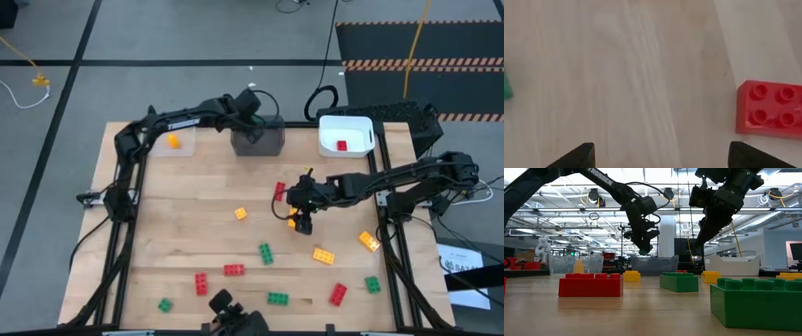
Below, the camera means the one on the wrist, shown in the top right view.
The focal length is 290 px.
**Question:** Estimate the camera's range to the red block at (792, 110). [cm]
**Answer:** 18.2 centimetres

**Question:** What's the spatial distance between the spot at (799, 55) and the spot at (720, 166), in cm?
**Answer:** 9.9 centimetres

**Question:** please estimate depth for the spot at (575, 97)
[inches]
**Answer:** 7.9 inches

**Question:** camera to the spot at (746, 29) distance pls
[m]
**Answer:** 0.220 metres

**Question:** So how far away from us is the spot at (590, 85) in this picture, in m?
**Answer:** 0.203 metres

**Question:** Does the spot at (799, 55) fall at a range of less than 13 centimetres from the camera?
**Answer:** No

